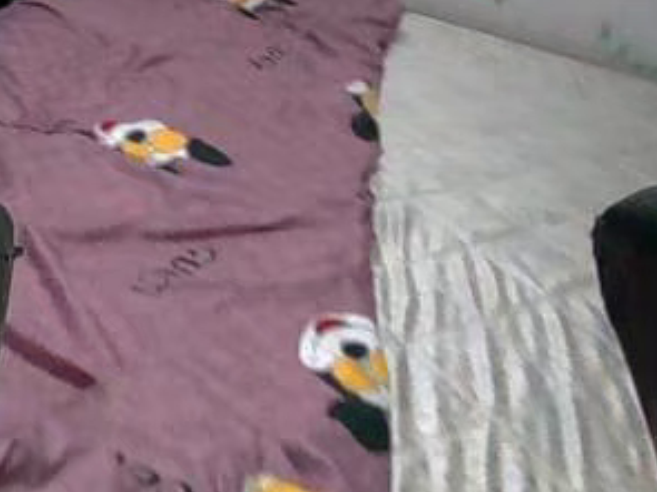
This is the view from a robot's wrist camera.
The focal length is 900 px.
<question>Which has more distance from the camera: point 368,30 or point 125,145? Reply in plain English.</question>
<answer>Of point 125,145 and point 368,30, the one farther from the camera is point 368,30.</answer>
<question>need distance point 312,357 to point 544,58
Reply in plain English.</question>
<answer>Point 544,58 lies at a distance from point 312,357 of about 87.5 centimetres.</answer>
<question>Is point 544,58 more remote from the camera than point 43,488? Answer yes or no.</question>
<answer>Yes.</answer>
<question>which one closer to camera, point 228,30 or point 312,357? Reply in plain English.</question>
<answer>Of point 228,30 and point 312,357, the one in front from the camera's view is point 312,357.</answer>
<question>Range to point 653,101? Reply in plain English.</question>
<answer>Point 653,101 has a depth from the camera of 133.4 centimetres.</answer>
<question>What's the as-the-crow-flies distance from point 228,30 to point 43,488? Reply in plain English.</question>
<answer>Taking depth into account, point 228,30 and point 43,488 are 74.8 centimetres apart.</answer>
